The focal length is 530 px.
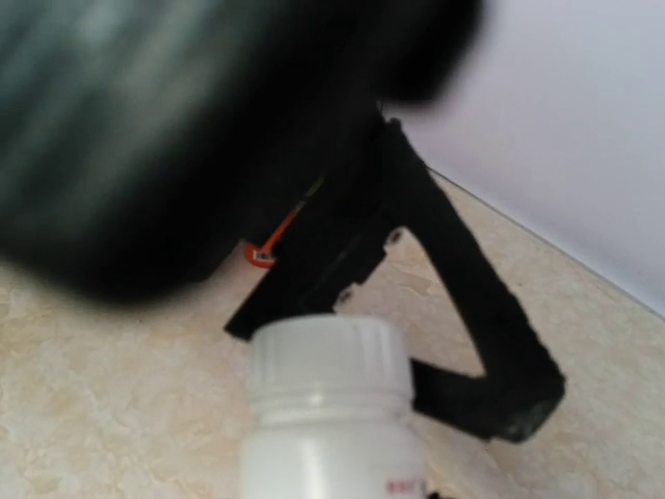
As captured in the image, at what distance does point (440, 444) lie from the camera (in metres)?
0.37

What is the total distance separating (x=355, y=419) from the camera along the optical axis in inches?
3.09

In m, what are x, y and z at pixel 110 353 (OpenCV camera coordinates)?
(-0.179, 0.086, 0.416)

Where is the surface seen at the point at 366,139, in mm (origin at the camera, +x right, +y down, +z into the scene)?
(10, -28, 133)

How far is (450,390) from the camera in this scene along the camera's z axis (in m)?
0.10

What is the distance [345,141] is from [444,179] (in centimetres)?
63.8

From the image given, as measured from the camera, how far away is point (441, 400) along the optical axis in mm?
101

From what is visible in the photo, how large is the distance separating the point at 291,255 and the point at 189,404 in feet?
0.95

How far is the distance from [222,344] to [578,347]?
1.055 feet

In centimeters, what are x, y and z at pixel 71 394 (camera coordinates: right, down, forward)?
(-19.7, 11.1, 37.6)

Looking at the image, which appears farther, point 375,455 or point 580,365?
point 580,365

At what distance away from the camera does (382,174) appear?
0.13 meters

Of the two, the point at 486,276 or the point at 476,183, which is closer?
the point at 486,276

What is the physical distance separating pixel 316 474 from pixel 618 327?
50.7 centimetres

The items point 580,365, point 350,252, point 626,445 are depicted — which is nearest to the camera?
point 350,252

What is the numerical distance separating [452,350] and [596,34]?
37.9cm

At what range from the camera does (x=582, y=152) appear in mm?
576

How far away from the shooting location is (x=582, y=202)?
59.2 centimetres

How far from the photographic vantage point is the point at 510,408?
0.09 meters

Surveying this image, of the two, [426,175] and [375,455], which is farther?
[426,175]

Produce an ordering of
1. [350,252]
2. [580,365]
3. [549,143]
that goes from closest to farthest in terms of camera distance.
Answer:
1. [350,252]
2. [580,365]
3. [549,143]

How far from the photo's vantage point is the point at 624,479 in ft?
1.12
